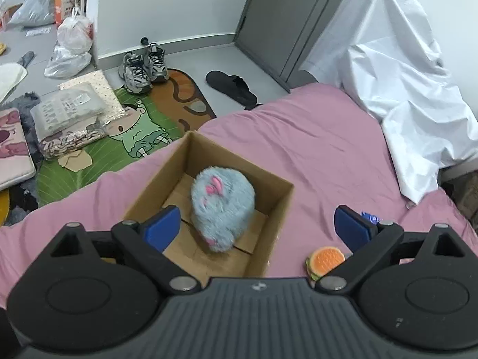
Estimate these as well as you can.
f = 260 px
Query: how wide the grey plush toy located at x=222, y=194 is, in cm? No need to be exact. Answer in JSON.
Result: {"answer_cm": 7}
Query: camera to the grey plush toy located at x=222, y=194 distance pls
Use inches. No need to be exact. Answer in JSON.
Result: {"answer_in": 12}
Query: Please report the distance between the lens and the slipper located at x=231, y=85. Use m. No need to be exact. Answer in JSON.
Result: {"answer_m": 1.19}
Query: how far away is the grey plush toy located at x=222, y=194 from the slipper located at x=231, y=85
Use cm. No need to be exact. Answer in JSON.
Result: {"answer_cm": 97}
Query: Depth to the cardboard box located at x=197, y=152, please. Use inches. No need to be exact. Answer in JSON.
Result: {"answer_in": 13}
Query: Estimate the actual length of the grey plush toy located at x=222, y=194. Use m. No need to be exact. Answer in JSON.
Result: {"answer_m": 0.10}
